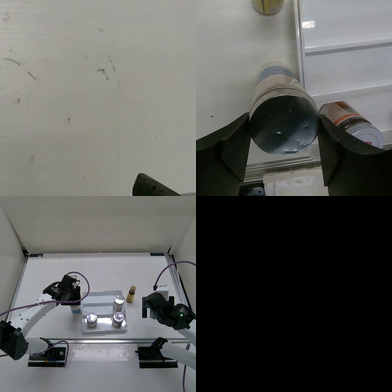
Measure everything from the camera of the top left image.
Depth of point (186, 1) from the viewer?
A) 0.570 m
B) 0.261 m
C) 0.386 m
C
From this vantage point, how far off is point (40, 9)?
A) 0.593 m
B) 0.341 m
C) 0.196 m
B
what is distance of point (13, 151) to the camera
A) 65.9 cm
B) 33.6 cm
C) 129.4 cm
B
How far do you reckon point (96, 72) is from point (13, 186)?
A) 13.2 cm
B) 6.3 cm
A
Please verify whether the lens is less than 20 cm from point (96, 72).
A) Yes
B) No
B
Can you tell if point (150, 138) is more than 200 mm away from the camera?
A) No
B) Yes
B
